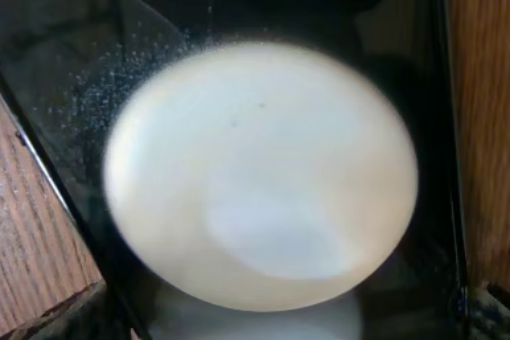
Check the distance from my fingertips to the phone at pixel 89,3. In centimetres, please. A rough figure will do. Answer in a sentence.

I'd put it at 7 centimeters.

